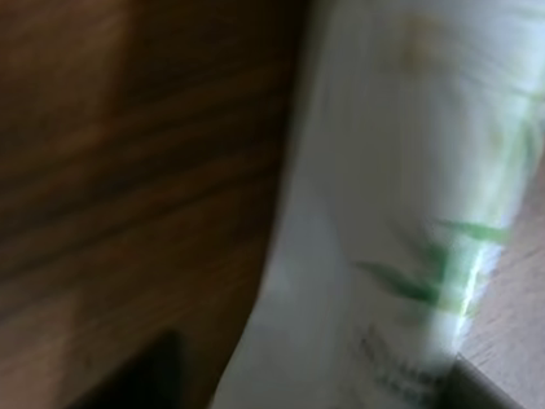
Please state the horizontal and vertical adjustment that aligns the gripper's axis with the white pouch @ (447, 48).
4.5 cm to the right and 6.0 cm up

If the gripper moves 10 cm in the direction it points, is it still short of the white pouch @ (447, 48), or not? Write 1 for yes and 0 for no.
0

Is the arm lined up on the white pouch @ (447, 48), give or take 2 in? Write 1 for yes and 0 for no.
0

